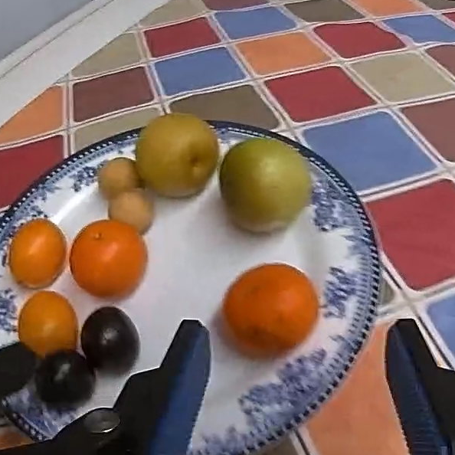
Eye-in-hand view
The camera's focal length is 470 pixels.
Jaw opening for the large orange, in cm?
4.4 centimetres
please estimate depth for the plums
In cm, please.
18.3 centimetres
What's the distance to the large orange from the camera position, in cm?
18.7 centimetres
